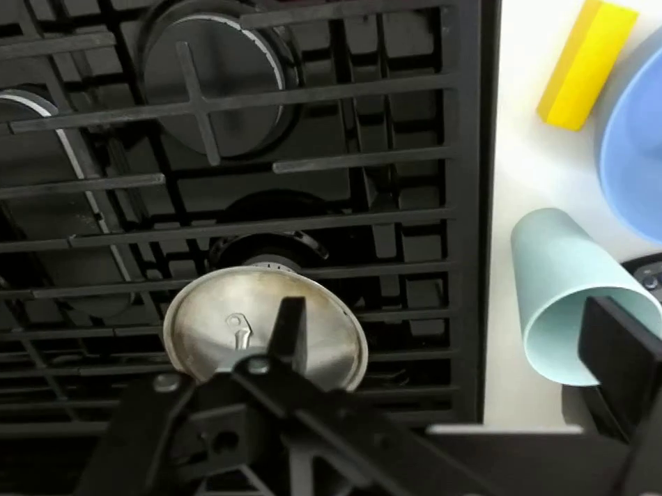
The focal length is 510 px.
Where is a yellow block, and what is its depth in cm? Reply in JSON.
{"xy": [587, 65], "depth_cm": 37.0}
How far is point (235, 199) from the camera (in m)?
0.453
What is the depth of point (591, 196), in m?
0.445
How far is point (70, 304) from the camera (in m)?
0.497
